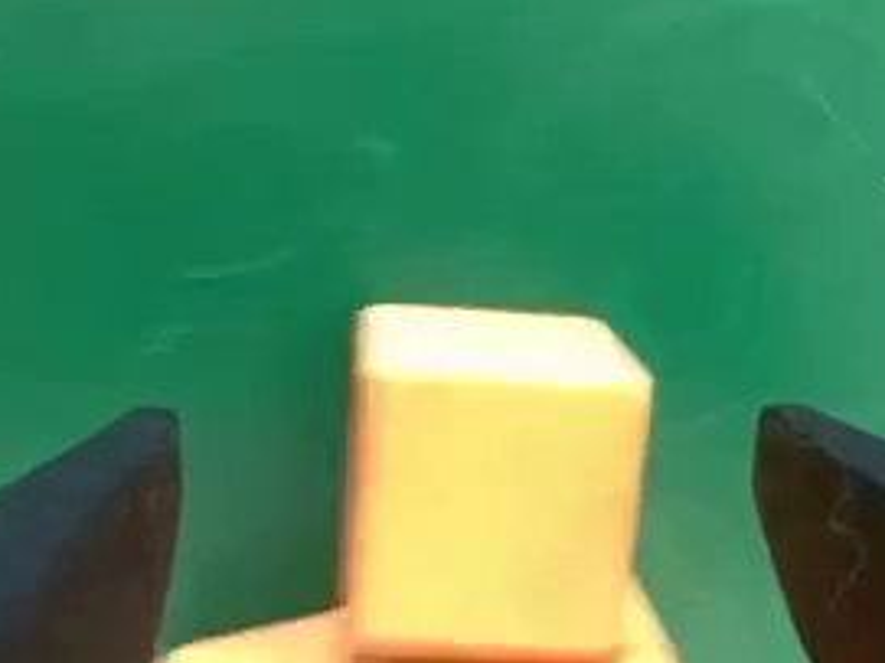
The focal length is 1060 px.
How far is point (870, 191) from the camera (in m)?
0.130
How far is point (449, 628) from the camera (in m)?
0.115
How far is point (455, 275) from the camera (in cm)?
13.0
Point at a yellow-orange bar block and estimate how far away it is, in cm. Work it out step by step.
Pixel: (501, 393)
Endpoints: (489, 659), (506, 310)
Apparent span = sqrt((506 - 489)**2 + (659 - 310)**2) = 349 px
True span ~ 4.0 cm
Depth = focal length * true span / apparent span = 1060 * 4.0 / 349 = 12.1 cm
